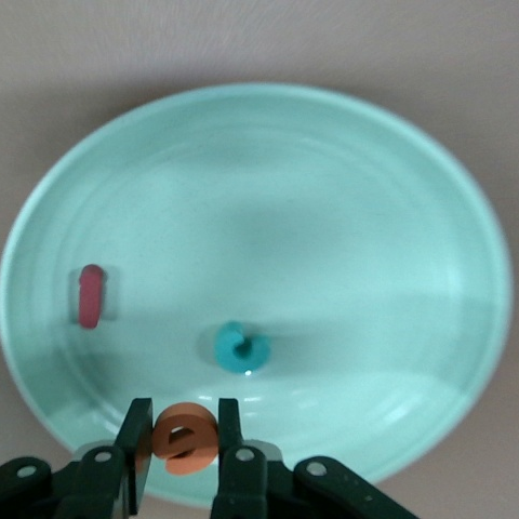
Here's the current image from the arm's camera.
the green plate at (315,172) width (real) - 7.4 inches
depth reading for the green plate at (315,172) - 6.1 inches
